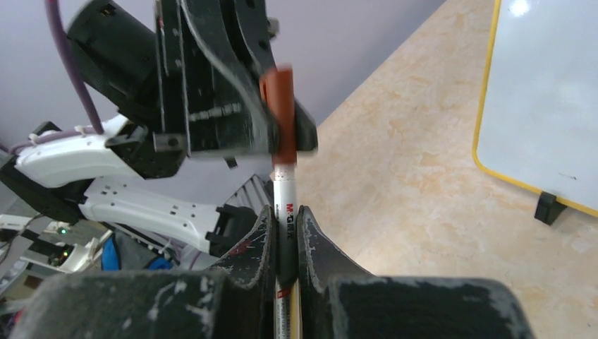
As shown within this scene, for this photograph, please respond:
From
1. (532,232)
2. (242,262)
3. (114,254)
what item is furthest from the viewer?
(114,254)

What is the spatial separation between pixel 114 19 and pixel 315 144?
202 mm

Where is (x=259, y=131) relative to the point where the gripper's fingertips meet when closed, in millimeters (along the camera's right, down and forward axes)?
(-12, -37, -24)

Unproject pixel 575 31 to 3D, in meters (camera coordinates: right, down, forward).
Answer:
(0.241, -0.122, 0.263)

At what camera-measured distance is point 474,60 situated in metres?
0.55

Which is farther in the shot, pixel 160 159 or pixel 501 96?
pixel 501 96

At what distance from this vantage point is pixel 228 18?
18.2cm

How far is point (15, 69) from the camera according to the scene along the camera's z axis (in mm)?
553

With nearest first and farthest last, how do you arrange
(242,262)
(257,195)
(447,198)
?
(242,262) → (447,198) → (257,195)

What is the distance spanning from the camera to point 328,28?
70.9 centimetres

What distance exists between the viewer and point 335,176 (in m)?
0.60

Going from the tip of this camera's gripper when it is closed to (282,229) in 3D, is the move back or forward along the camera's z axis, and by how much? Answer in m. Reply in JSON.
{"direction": "back", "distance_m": 0.037}

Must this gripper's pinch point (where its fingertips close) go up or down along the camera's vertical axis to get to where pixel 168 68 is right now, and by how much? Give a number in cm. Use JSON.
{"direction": "up", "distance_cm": 7.9}

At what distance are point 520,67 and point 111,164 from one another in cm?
45.3

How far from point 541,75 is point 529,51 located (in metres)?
0.03

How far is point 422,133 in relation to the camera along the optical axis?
52.4 cm

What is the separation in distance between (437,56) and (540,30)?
14.02 inches

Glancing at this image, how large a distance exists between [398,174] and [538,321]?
26.6 cm

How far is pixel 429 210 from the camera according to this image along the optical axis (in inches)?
16.86

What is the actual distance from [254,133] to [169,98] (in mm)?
83

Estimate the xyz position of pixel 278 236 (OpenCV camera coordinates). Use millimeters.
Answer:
(-7, 22, 104)

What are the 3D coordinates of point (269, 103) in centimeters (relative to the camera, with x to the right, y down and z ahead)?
(-1.3, -2.8, 12.7)

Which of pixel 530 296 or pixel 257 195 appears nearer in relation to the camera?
pixel 530 296

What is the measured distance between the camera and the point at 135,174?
1.116 feet

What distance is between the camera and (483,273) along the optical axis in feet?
1.11

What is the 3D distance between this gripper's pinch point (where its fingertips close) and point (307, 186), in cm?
49.4

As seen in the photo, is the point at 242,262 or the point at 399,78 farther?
the point at 399,78
